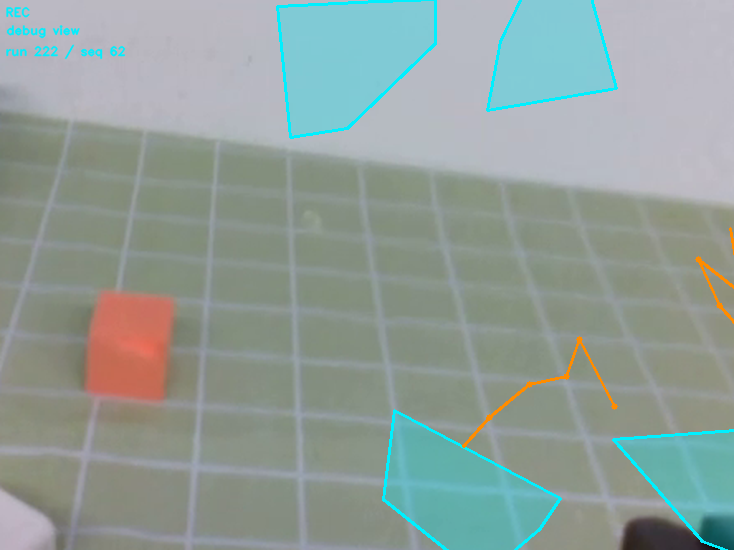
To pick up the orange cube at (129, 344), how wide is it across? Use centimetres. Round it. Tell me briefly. Probably around 4 cm.
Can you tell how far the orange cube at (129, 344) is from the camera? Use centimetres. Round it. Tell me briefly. 47 cm.
